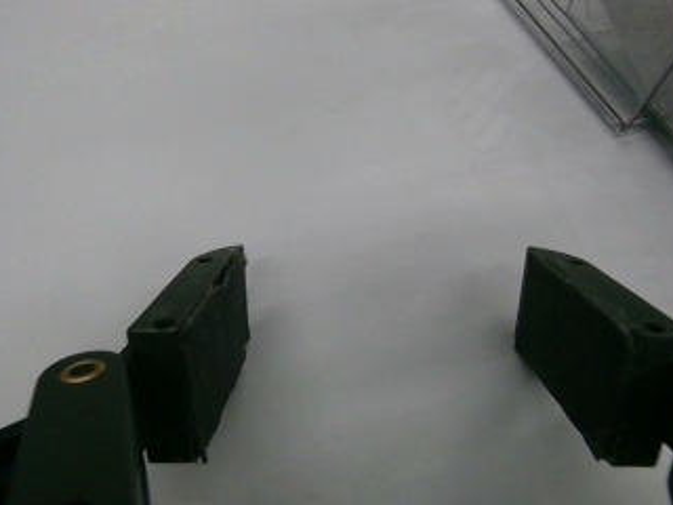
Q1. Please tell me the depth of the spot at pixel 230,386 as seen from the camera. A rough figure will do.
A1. 83 millimetres

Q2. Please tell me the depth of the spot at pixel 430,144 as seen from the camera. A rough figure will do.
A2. 138 millimetres

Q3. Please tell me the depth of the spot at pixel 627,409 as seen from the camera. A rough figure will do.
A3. 64 millimetres

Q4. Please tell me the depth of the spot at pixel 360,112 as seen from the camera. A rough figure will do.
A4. 145 millimetres

